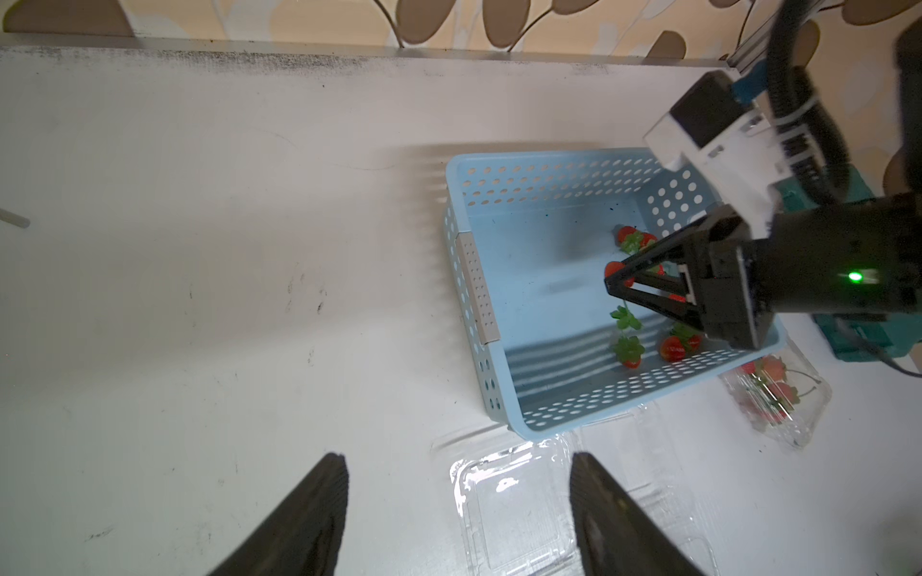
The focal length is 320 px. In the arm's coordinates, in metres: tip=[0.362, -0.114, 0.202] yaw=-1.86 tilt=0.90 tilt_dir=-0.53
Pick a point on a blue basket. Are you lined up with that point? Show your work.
Blue basket: pixel (539, 209)
Going straight down, the gripper lands at: (395, 444)
Error right in the picture ≈ 0.146 m
Error up in the picture ≈ 0.230 m
Picture right, in the arm's axes = (cos(yaw), sin(yaw)) = (cos(-1.86), sin(-1.86)) = (-0.285, -0.958)
Picture up, in the arm's axes = (-sin(yaw), cos(yaw)) = (0.958, -0.285)
Move = error right * picture right + error up * picture up = 0.146 * (-0.285, -0.958) + 0.230 * (0.958, -0.285) = (0.179, -0.205) m
New position = tip + move = (0.362, -0.114) + (0.179, -0.205) = (0.541, -0.319) m
Distance to move = sqrt(0.179^2 + (-0.205)^2) = 0.272 m
Lined up (within 0.02 m)? 0.272 >= 0.02, so no
